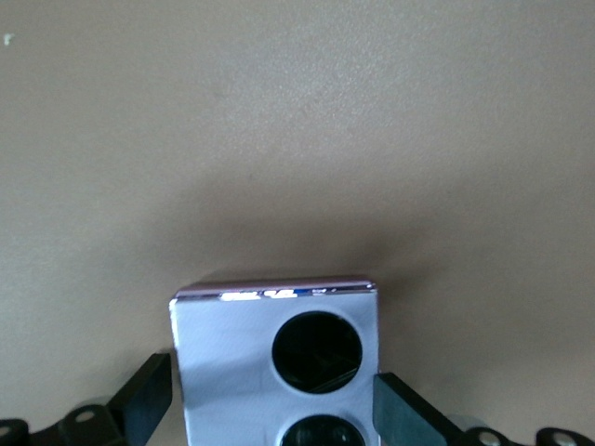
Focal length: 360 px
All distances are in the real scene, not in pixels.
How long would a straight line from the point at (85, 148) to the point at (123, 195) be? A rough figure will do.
About 2 centimetres apart.
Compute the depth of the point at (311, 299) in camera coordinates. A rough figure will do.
Roughly 12 centimetres from the viewpoint.
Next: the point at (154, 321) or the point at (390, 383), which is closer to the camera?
The point at (390, 383) is closer.
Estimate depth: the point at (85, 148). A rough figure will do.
About 14 centimetres from the camera.
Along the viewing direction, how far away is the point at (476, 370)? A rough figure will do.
Close to 15 centimetres.
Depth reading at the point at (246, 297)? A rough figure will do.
The depth is 13 centimetres.
